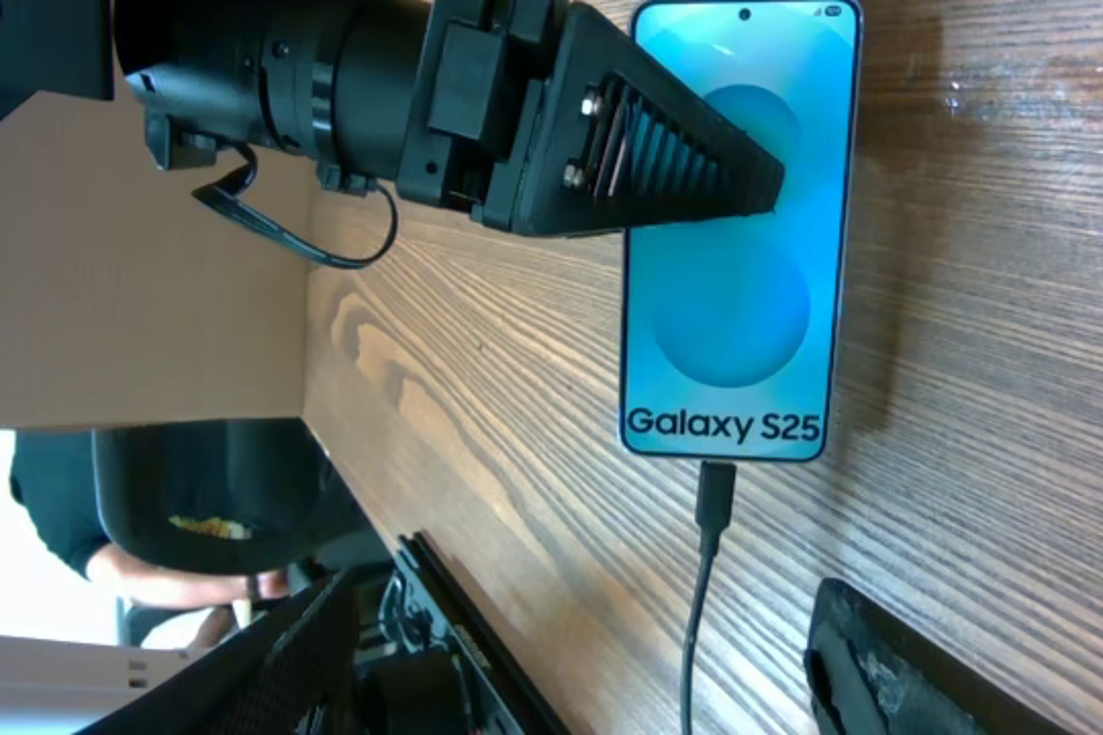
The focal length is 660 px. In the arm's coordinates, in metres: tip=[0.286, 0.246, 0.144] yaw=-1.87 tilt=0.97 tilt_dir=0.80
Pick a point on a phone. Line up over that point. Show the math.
Phone: pixel (734, 278)
Going straight down, the gripper lands at: (1016, 474)
Gap right in the picture ≈ -0.067 m
Gap up in the picture ≈ 0.057 m
Picture right, in the arm's axes = (cos(yaw), sin(yaw)) = (cos(-1.87), sin(-1.87)) = (-0.295, -0.956)
Picture up, in the arm's axes = (-sin(yaw), cos(yaw)) = (0.956, -0.295)
Move = gap right · picture right + gap up · picture up = -0.067 · (-0.295, -0.956) + 0.057 · (0.956, -0.295) = (0.074, 0.047) m
Goal = tip + move = (0.286, 0.246) + (0.074, 0.047) = (0.360, 0.293) m
Distance to move = √(0.074² + 0.047²) = 0.088 m
Lined up before the move (within 0.02 m)? 0.088 ≥ 0.02, so no
